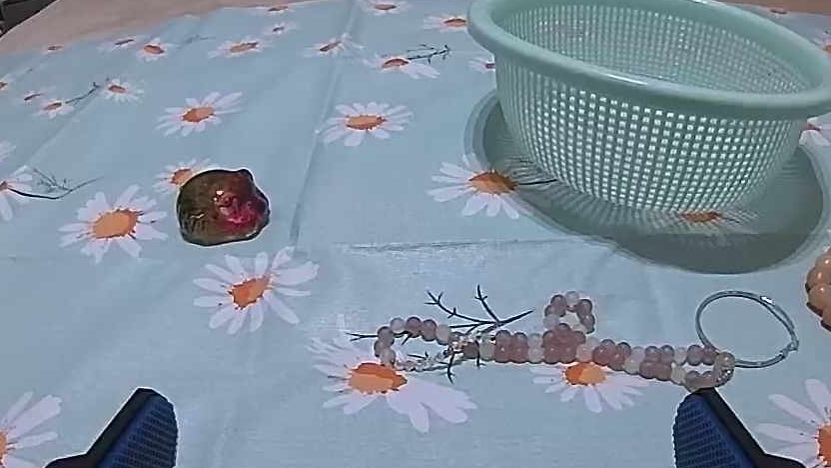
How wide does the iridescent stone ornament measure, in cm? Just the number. 4.6
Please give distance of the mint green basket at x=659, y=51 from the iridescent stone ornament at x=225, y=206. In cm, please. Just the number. 29.8
